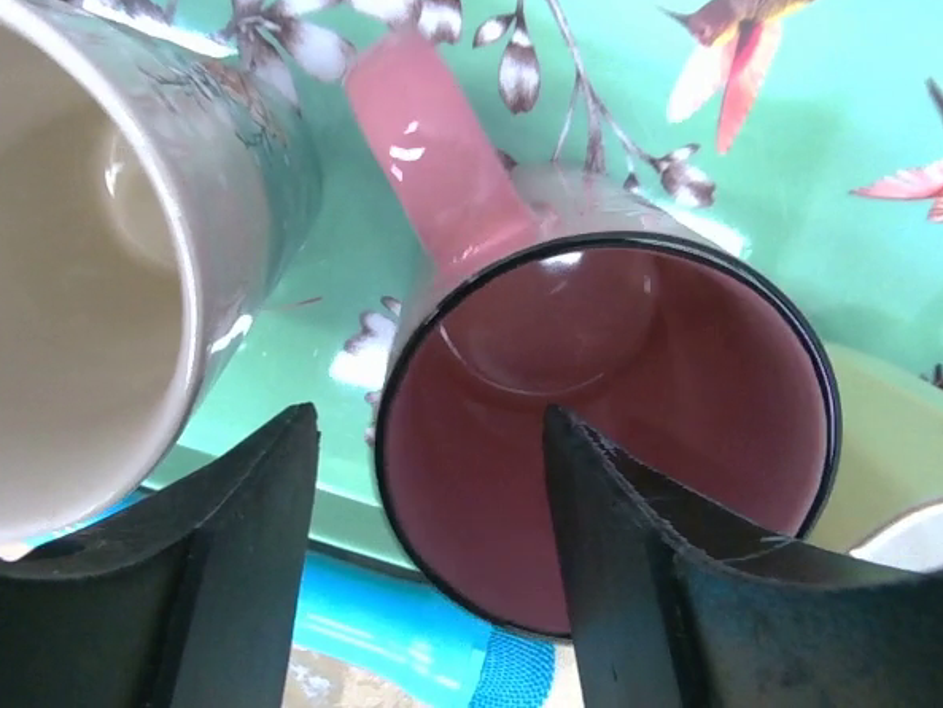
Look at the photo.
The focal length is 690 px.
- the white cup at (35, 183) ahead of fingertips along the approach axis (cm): 8.0
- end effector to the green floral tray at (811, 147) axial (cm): 11.3
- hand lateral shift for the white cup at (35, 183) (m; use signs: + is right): -0.109
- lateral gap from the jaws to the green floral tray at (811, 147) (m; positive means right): 0.124
